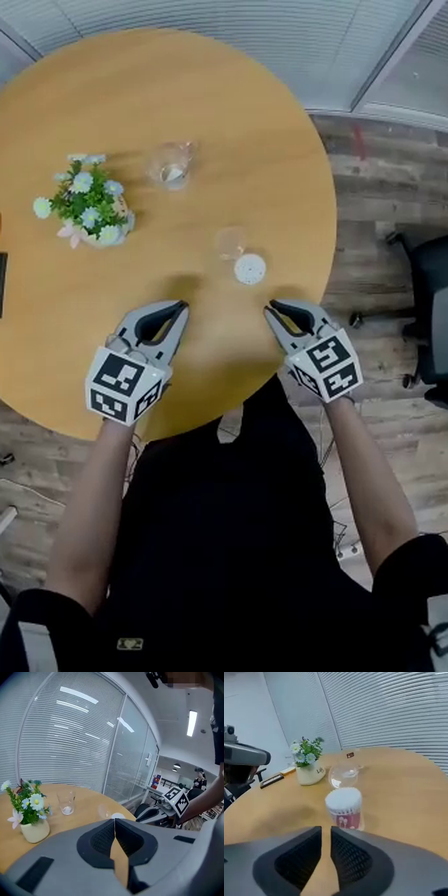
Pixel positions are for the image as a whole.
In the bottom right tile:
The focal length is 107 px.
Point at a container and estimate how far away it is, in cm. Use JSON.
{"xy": [344, 807], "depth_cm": 14.4}
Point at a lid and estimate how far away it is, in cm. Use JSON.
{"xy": [344, 777], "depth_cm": 39.7}
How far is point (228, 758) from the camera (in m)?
0.144
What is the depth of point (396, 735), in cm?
63.3
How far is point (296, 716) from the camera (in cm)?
126.9
